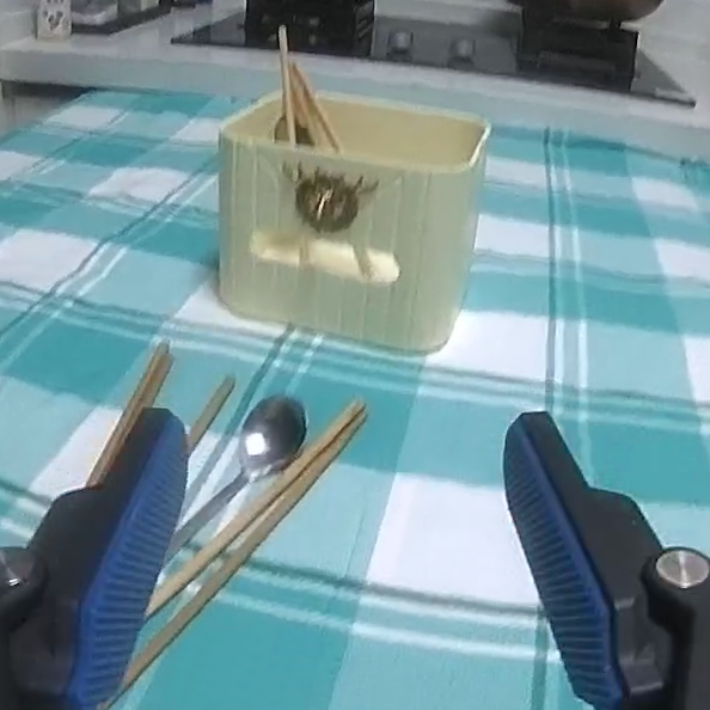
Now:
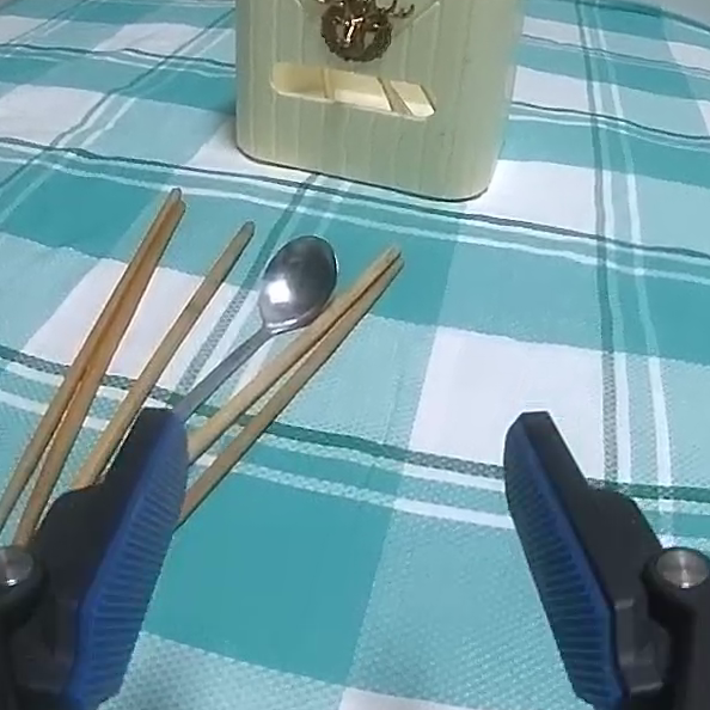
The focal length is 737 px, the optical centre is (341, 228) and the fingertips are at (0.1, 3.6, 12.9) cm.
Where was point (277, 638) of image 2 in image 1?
out of view
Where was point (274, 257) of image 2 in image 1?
[251, 412]
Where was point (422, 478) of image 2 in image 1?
[377, 606]
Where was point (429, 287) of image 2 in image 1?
[390, 436]
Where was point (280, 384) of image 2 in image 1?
[256, 523]
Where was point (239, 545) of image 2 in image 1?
[218, 662]
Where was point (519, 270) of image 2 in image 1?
[471, 419]
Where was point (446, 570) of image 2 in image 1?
[396, 683]
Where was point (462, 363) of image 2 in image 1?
[416, 505]
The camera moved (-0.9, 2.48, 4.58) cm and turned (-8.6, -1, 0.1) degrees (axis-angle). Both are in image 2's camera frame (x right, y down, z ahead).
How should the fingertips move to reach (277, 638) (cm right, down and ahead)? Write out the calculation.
In image 1: out of view, so can't triangulate
Estimated depth ≈ 19.6 cm
Right of the camera ≈ -1.9 cm
Down from the camera ≈ 12.3 cm
From the fingertips = (right, down, depth) - fingertips = (-1.9, 12.3, 19.6) - (0.1, 3.6, 12.9) = (-2.0, 8.7, 6.7) cm
Would closing now pinch that exact spot? no
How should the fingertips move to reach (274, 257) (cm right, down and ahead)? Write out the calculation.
In image 1: (251, 412)
Lens distortion: too large to triangulate
Estimated depth ≈ 33.4 cm
Right of the camera = (x - centre x) × depth / focal length = (274 - 341) × 33.4 / 737 = -3.0 cm
Down from the camera = (y - centre y) × depth / focal length = (257 - 228) × 33.4 / 737 = 1.3 cm
From the fingertips = (right, down, depth) - fingertips = (-3.0, 1.3, 33.4) - (0.1, 3.6, 12.9) = (-3.1, -2.3, 20.5) cm
Would closing now pinch that exact spot? no
